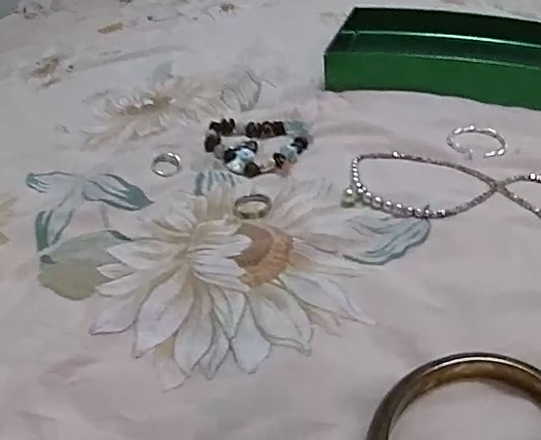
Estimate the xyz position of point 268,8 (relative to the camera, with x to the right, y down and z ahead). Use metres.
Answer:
(-0.015, -0.326, 0.707)

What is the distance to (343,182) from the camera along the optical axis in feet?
0.876

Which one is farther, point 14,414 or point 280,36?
point 280,36

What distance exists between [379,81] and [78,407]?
305 mm

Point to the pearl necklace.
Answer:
(439, 192)

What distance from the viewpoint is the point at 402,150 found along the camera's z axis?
291 mm

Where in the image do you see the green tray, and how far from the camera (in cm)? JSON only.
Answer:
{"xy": [439, 68], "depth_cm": 34.5}

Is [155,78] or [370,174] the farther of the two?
[155,78]

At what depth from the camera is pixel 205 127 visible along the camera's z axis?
0.345m

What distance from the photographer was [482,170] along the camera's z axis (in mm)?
267

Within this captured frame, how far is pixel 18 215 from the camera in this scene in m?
0.286

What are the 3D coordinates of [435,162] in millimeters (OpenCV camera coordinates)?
(94, -36, 277)

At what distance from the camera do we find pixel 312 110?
0.349m

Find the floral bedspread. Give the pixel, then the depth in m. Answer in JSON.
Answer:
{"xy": [57, 399], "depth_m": 0.170}

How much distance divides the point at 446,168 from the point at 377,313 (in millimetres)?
123

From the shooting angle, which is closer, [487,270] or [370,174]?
[487,270]

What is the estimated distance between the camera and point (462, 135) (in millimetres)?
303

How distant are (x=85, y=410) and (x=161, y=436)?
34 millimetres

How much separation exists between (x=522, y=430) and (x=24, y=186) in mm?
332

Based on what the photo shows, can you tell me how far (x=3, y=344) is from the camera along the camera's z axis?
7.74 inches
